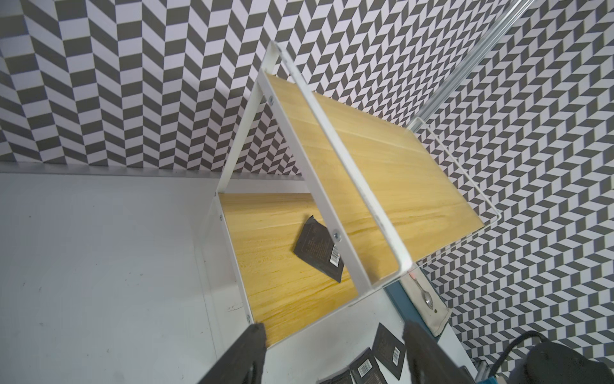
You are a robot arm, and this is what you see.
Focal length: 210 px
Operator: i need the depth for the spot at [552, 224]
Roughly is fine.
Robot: 549 millimeters.
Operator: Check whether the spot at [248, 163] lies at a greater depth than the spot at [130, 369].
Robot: Yes.
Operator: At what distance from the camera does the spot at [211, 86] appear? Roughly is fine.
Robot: 380 millimeters.
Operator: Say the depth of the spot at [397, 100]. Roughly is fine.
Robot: 670 millimeters.
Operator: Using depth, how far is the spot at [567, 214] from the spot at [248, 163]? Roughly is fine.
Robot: 810 millimeters.
